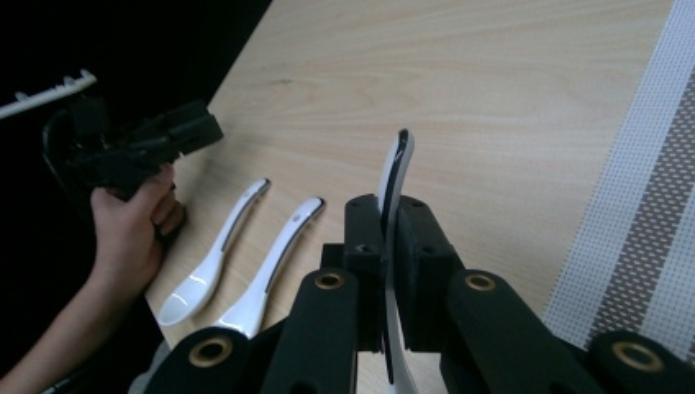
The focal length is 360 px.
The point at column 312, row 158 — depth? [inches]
Around 10.7 in.
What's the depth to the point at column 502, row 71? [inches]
Estimated at 7.5 in.
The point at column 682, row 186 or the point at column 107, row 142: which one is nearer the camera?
I'd say the point at column 682, row 186.
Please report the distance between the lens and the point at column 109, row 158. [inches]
Close to 11.5 in.
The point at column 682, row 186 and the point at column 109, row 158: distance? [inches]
roughly 14.0 in
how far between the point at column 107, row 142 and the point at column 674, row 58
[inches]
roughly 14.8 in
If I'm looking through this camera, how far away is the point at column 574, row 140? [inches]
It's about 5.9 in away.
